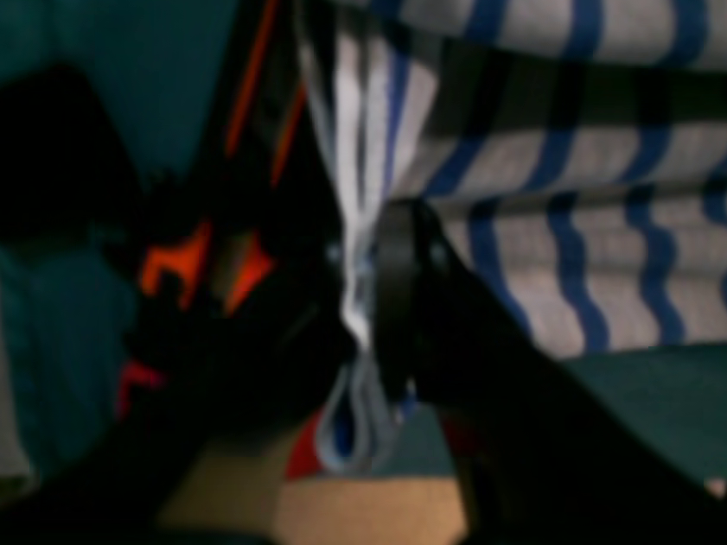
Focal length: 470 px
### How far does the camera sit from the surface at <496, 148>? Answer in a sentence.
Relative to the camera, the surface at <496, 148> sits at a depth of 5.2 inches.

### please estimate depth for the surface at <113, 230>
Answer in a sentence.
The depth of the surface at <113, 230> is 6.0 inches.

### i need the depth for the surface at <544, 86>
Answer in a sentence.
From the lens, the surface at <544, 86> is about 5.1 inches away.

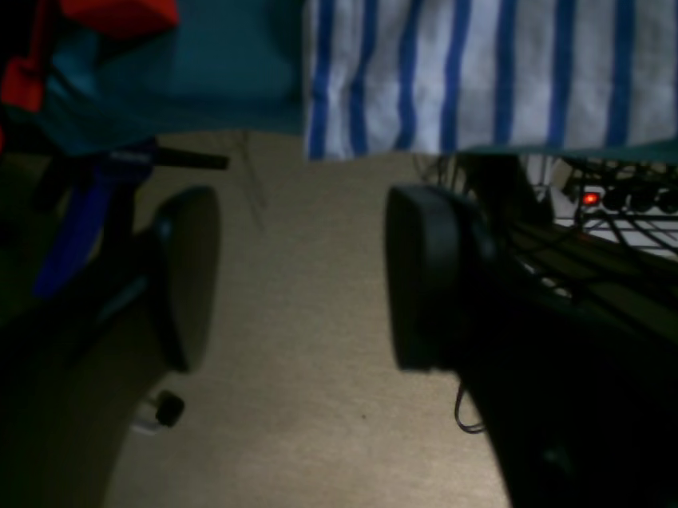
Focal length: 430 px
### How far does the camera sit from the surface at <440, 60>? Answer in a sentence.
Relative to the camera, the surface at <440, 60> sits at a depth of 5.8 inches.

### please estimate depth for the surface at <266, 255>
Answer in a sentence.
The depth of the surface at <266, 255> is 38.8 inches.

### i need the depth for the surface at <243, 309>
Answer in a sentence.
From the lens, the surface at <243, 309> is about 39.8 inches away.

